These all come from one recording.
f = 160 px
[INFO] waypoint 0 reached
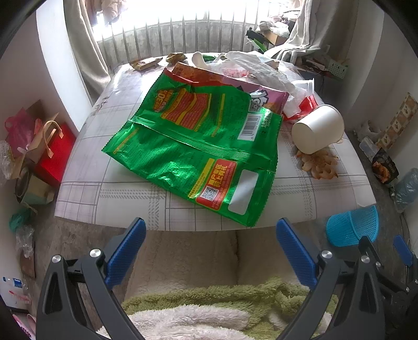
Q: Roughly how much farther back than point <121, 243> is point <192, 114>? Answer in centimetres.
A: 14.8
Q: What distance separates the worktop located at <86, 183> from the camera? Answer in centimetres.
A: 19.2
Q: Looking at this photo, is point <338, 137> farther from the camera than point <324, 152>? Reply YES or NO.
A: NO
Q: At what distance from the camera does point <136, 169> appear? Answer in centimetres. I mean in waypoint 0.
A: 19.7
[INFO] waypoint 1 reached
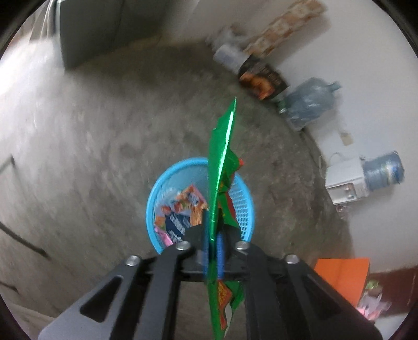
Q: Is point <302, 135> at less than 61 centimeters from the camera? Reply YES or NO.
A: NO
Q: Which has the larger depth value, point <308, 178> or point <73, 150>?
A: point <308, 178>
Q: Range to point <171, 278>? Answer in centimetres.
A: 5.3
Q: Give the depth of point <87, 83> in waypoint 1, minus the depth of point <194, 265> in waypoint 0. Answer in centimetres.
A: 21.9
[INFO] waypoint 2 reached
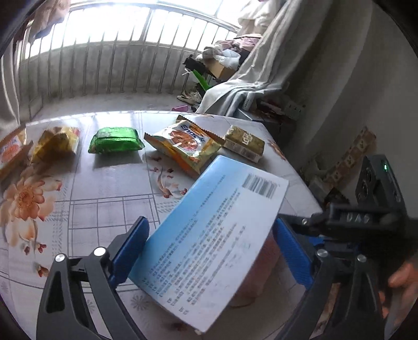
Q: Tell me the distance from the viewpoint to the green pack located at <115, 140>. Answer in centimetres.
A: 18.1
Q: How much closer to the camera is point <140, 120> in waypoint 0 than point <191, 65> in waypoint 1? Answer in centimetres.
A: 49.3
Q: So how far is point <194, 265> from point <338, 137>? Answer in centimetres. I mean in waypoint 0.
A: 30.4
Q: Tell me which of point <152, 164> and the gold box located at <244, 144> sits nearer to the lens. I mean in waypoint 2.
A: point <152, 164>
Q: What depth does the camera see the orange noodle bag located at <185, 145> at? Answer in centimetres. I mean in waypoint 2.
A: 22.0
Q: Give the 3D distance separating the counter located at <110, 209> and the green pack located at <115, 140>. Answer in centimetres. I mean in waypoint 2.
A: 9.3
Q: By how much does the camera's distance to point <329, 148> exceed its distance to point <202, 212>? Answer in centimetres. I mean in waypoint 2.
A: 120.1
